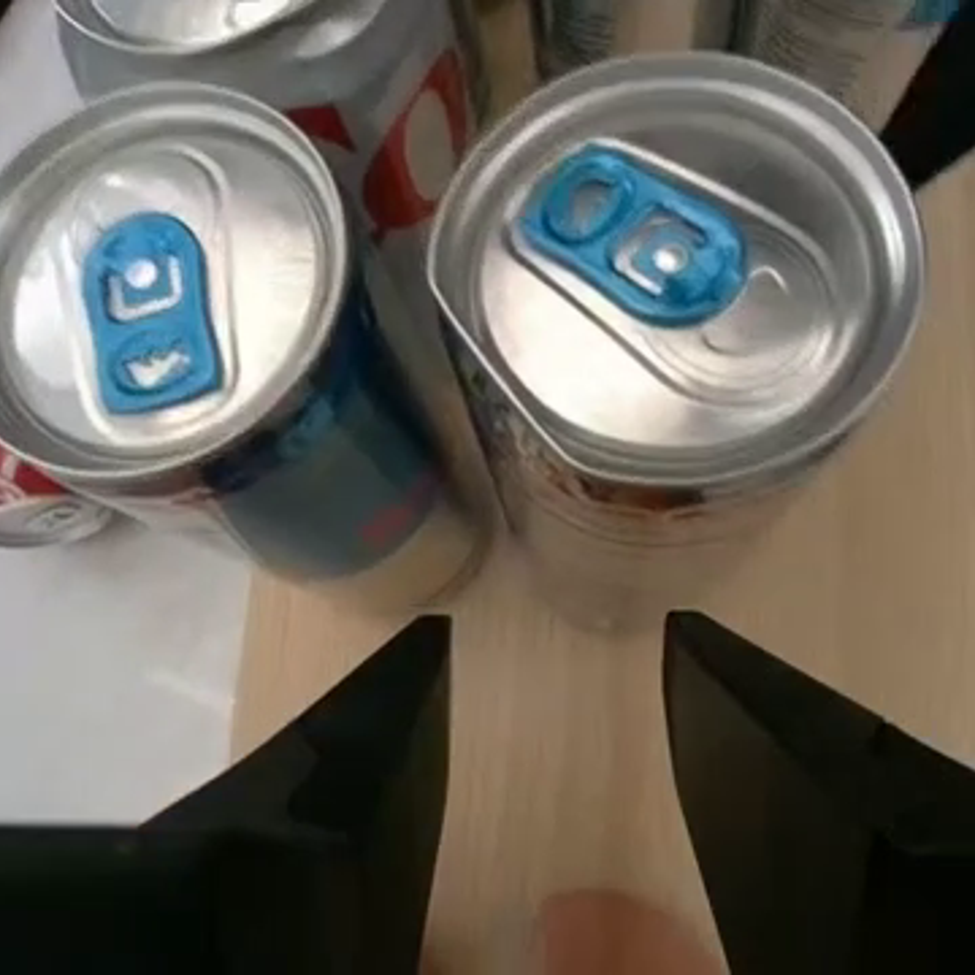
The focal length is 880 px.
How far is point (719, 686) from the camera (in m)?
0.08
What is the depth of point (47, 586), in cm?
40.1
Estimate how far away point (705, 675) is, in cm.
8.7
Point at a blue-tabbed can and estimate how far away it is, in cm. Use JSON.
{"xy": [174, 364], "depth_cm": 10.2}
